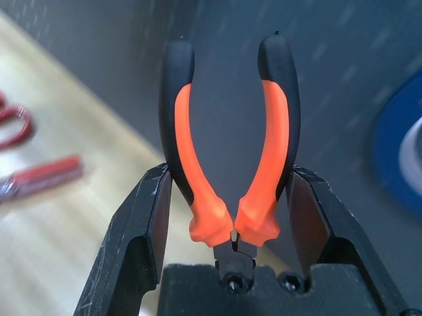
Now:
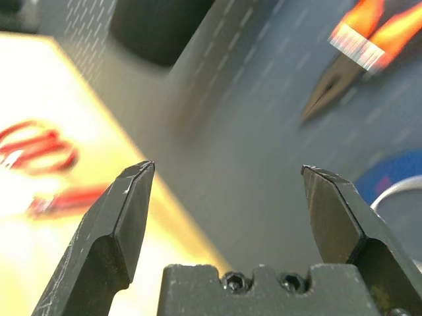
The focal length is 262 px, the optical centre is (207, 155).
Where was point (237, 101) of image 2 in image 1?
[214, 20]
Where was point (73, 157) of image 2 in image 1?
[31, 126]
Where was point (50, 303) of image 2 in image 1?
on the gripper
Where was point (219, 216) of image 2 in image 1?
[213, 167]
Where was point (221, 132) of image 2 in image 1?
[199, 67]
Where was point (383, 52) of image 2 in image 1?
out of view
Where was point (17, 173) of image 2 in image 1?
out of view
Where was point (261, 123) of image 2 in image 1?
[248, 45]
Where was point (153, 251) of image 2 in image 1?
hidden
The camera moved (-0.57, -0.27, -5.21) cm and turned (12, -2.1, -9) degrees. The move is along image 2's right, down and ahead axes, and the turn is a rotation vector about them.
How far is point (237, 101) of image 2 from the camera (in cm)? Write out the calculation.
In image 1: (214, 20)
Lens distortion: small
Without the rotation = (214, 20) rotated by (-12, 2.1, 9) degrees = (238, 86)
Disparity in y = 86 - 101 = -15 px
Pixels from centre = 86 - 155 = -69 px
Depth = (focal length * move down - pixels from centre * move ahead) / disparity = (262 * (-0.27) - (-69) * (-5.21)) / (-15) = (-70.74 - 359.49) / (-15) = -430.23 / (-15) = 28.7 cm
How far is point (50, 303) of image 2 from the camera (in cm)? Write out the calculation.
In image 1: it moves with the camera, so can't triangulate
Depth ≈ 6.1 cm
